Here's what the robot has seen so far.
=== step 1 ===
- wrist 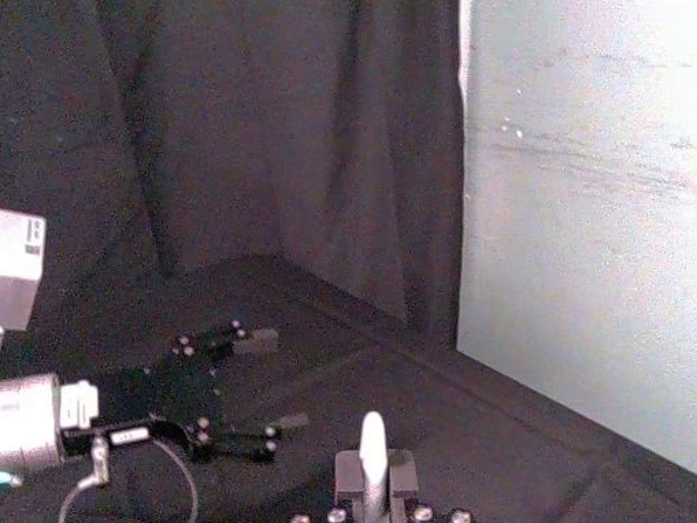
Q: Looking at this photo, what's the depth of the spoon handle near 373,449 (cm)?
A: About 15.1 centimeters.
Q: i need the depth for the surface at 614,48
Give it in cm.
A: About 67.6 centimeters.
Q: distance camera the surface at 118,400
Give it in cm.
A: About 34.5 centimeters.
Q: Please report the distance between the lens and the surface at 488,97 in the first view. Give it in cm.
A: About 83.7 centimeters.
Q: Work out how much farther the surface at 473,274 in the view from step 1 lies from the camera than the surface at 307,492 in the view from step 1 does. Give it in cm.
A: About 53.5 centimeters.
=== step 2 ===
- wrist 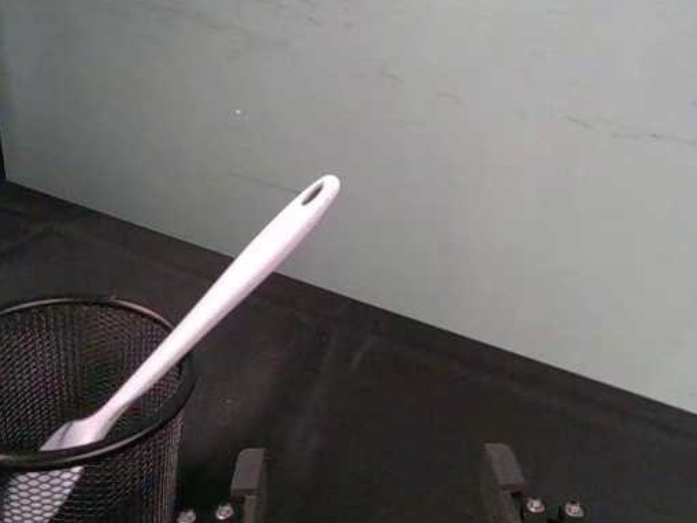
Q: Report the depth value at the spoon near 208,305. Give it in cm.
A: About 20.6 centimeters.
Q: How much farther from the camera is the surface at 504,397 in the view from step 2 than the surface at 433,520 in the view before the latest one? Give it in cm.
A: 25.2 centimeters.
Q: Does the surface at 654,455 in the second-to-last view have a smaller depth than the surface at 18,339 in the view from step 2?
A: No.
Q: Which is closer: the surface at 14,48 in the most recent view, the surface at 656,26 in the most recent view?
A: The surface at 656,26 in the most recent view.
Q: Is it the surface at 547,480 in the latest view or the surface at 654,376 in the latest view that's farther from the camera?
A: The surface at 654,376 in the latest view.
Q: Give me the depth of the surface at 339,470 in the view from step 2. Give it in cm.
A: About 31.0 centimeters.
